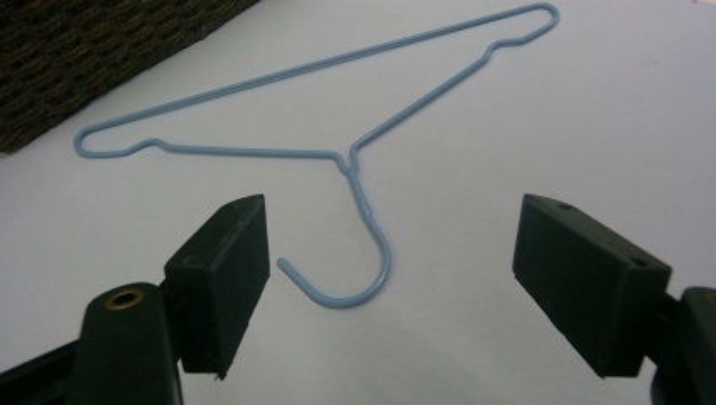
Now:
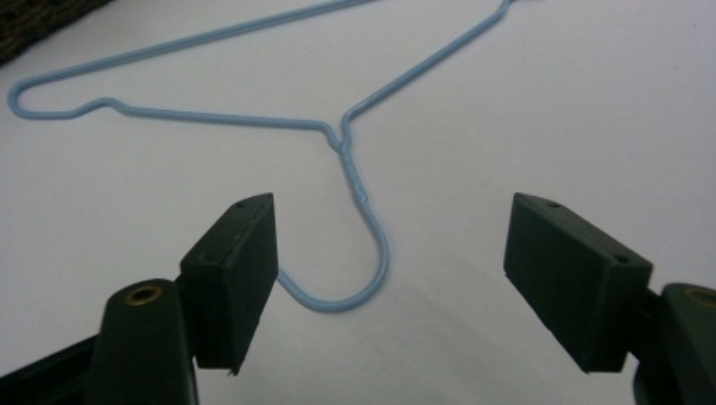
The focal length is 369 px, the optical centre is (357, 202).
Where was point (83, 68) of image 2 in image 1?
[134, 116]
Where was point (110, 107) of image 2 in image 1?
[156, 145]
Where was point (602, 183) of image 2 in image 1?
[577, 193]
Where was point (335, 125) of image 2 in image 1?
[344, 154]
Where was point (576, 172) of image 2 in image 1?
[555, 186]
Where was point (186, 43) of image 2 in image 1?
[219, 92]
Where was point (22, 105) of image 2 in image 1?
[84, 147]
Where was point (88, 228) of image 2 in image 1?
[135, 244]
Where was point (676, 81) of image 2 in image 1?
[640, 107]
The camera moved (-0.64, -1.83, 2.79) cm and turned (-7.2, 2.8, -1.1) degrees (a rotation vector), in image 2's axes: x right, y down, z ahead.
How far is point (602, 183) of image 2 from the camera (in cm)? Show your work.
In image 1: (577, 193)
Lens distortion: small
With the camera's turn undone = (577, 193) rotated by (7.2, -2.8, 1.1) degrees = (556, 151)
Shift in x = 556 - 602 = -46 px
Pixels from centre = 556 - 357 = 199 px
Depth = (focal length × move right - pixels from centre × move ahead) / shift = (369 × (-0.64) - 199 × 2.79) / (-46) = (-236.16 - 555.21) / (-46) = -791.37 / (-46) = 17.2 cm
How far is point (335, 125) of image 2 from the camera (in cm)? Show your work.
In image 1: (344, 154)
Lens distortion: small
With the camera's turn undone = (344, 154) rotated by (7.2, -2.8, 1.1) degrees = (327, 105)
Shift in y = 105 - 125 = -20 px
Pixels from centre = 105 - 202 = -97 px
Depth = (focal length × move down - pixels from centre × move ahead) / shift = (369 × (-1.83) - (-97) × 2.79) / (-20) = (-675.27 - (-270.63)) / (-20) = -404.64 / (-20) = 20.2 cm
